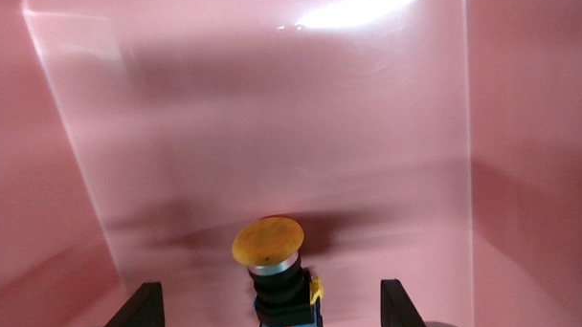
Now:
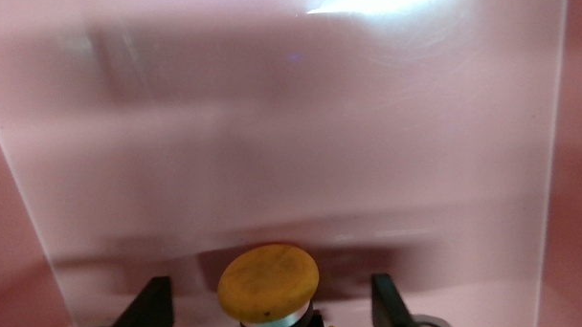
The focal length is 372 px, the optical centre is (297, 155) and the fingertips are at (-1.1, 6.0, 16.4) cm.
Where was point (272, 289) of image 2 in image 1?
[271, 244]
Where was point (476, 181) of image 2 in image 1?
[420, 153]
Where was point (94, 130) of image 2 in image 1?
[131, 123]
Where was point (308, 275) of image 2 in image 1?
[296, 235]
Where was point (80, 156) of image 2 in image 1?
[123, 143]
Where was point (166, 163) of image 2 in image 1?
[185, 148]
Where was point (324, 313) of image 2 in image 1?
[311, 270]
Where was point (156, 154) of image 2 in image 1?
[177, 141]
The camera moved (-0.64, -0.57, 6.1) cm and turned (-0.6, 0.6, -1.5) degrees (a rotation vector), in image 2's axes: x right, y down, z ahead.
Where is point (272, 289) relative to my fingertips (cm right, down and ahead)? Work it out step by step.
Same point in image 1: (271, 244)
Lens distortion: small
Corrected for the turn = (271, 244) rotated by (0.6, -0.6, 1.5) degrees = (265, 239)
Disparity in y = 239 - 289 = -50 px
Pixels from centre = 239 - 155 = 84 px
Depth = (focal length * move down - pixels from centre * move ahead) / disparity = (372 * (-0.57) - 84 * 6.1) / (-50) = (-212.04 - 512.4) / (-50) = -724.44 / (-50) = 14.5 cm
Right of the camera = (x - centre x) * depth / focal length = (272 - 297) * 14.5 / 372 = -1.0 cm
Down from the camera = (y - centre y) * depth / focal length = (289 - 155) * 14.5 / 372 = 5.2 cm
Offset = (right, down, depth) - fingertips = (-1.0, 5.2, 14.5) - (-1.1, 6.0, 16.4) = (0.1, -0.8, -1.9) cm
Would closing now pinch that exact spot? yes
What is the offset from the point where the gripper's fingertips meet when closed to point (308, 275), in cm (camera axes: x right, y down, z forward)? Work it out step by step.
Same point in image 1: (296, 235)
Lens distortion: small
Corrected for the turn = (296, 235) rotated by (0.6, -0.6, 1.5) degrees = (290, 231)
Disparity in y = 231 - 275 = -44 px
Pixels from centre = 231 - 155 = 76 px
Depth = (focal length * move down - pixels from centre * move ahead) / disparity = (372 * (-0.57) - 76 * 6.1) / (-44) = (-212.04 - 463.6) / (-44) = -675.64 / (-44) = 15.4 cm
Right of the camera = (x - centre x) * depth / focal length = (308 - 297) * 15.4 / 372 = 0.5 cm
Down from the camera = (y - centre y) * depth / focal length = (275 - 155) * 15.4 / 372 = 5.0 cm
Offset = (right, down, depth) - fingertips = (0.5, 5.0, 15.4) - (-1.1, 6.0, 16.4) = (1.6, -1.0, -1.0) cm
Would closing now pinch that exact spot? maybe
